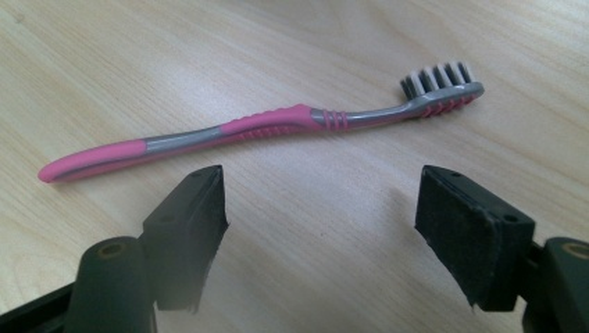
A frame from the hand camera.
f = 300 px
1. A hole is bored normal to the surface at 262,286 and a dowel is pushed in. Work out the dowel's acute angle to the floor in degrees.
90
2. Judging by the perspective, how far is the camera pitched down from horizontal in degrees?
75
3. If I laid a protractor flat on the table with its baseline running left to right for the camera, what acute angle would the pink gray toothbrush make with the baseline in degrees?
13
